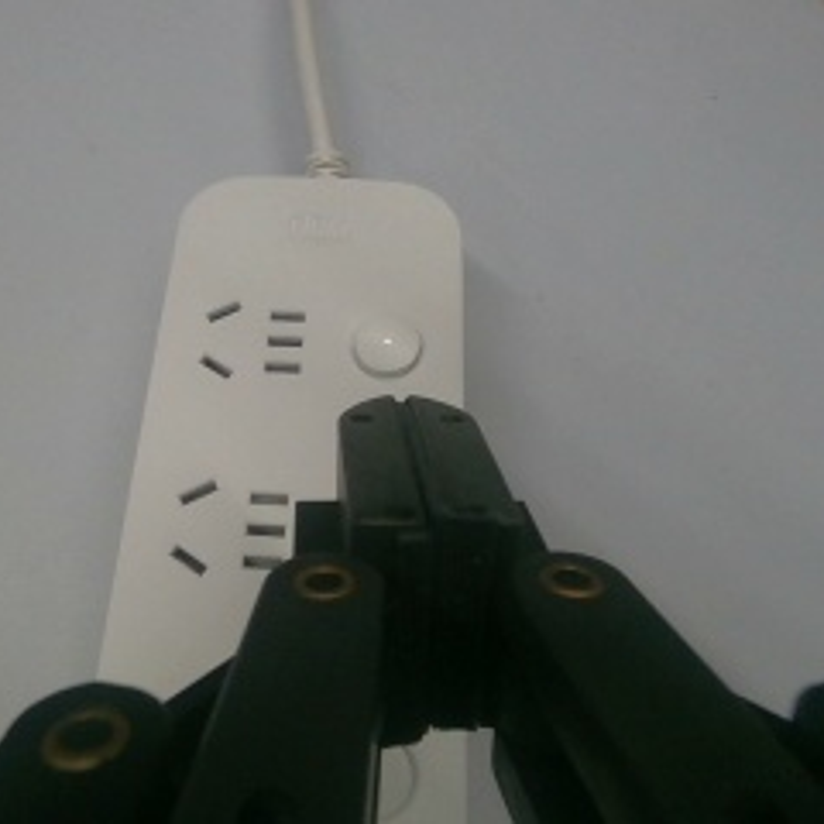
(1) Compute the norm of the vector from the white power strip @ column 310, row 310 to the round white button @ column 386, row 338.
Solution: About 1.8 cm.
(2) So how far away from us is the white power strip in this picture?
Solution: About 16.1 cm.
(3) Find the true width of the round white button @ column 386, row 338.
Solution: About 1.4 cm.
